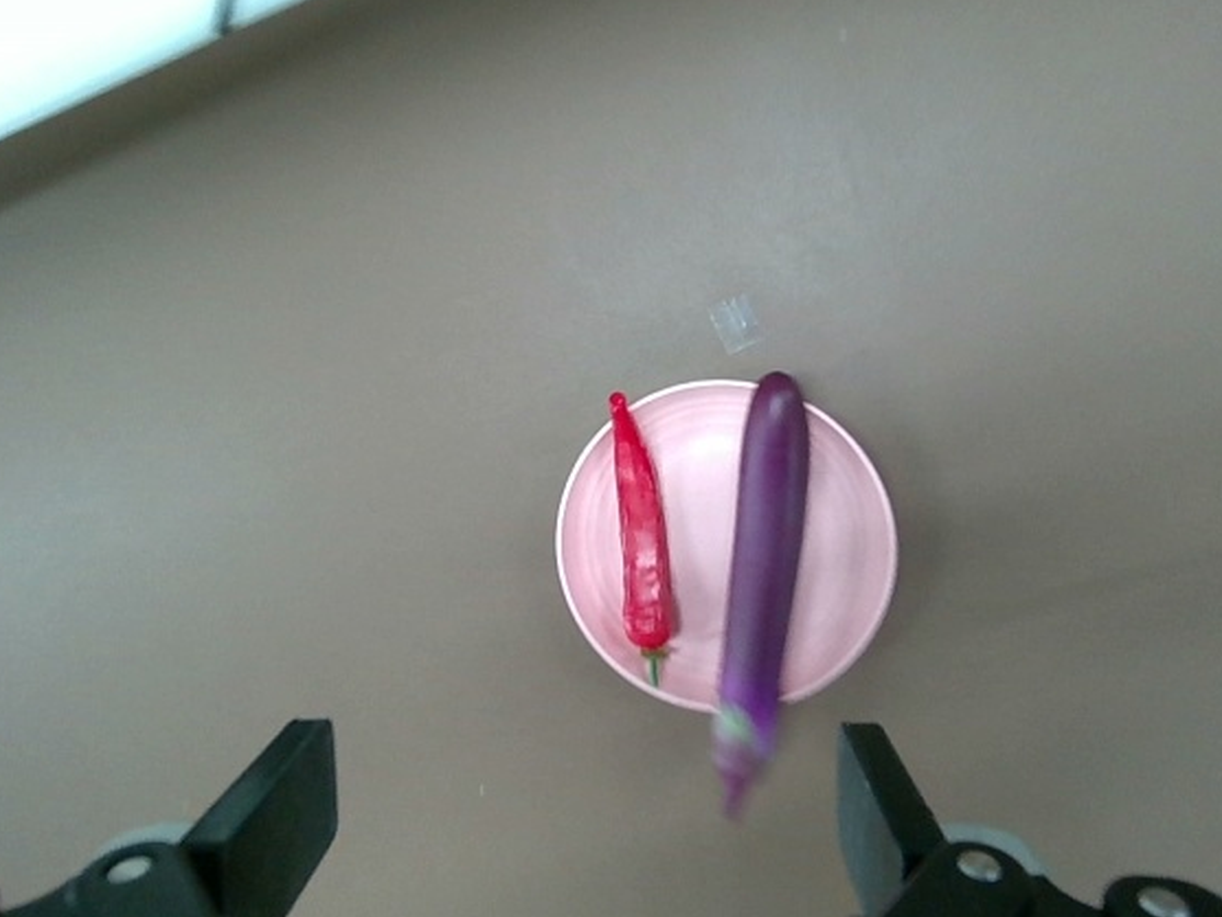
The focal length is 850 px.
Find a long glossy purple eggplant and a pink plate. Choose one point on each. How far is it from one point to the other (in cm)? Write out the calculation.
Long glossy purple eggplant: at (775, 459), depth ≈ 46.1 cm
Pink plate: at (692, 422), depth ≈ 50.0 cm
Gap in the image plane ≈ 4.7 cm
Depth gap = 50.0 − 46.1 = 3.9 cm
Distance = √(gap in the image plane² + depth gap²) = √(4.7² + 3.9²) = 6.1 cm
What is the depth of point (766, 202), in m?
0.490
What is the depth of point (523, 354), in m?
0.522
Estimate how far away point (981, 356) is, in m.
0.480
